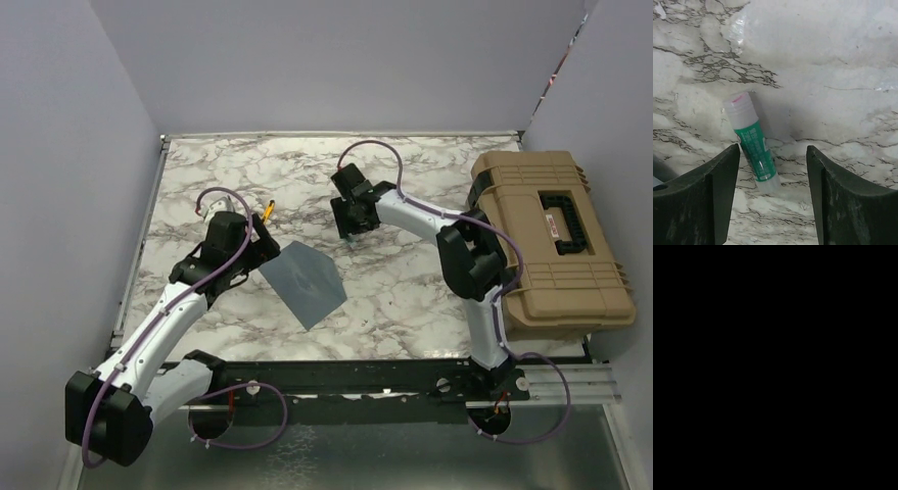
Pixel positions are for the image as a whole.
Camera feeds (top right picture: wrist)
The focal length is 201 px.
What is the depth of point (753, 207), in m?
0.19
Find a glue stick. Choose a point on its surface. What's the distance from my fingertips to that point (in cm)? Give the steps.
Where the fingertips would meet: at (772, 150), depth: about 14.9 cm
Glue stick: at (753, 145), depth: about 14.8 cm
Ahead = object depth - fingertip depth = 14.8 - 14.9 = -0.1 cm
Right of the fingertips: about -1.4 cm
Down from the fingertips: about -0.3 cm
Distance = sqrt(ahead^2 + right^2 + down^2) = sqrt((-0.1)^2 + (-1.4)^2 + (-0.3)^2) = 1.4 cm
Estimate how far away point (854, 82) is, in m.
0.15
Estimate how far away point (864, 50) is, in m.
0.14
